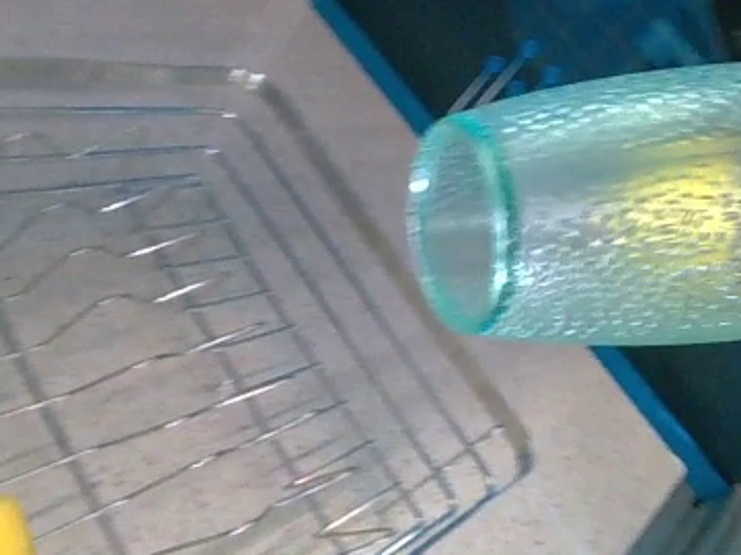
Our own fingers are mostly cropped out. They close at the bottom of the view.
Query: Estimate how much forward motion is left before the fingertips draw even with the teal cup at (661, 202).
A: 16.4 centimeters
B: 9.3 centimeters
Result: B: 9.3 centimeters
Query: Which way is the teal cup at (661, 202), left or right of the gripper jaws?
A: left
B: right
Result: B: right
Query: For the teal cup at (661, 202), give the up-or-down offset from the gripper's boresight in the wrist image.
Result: Up: 0.4 centimeters
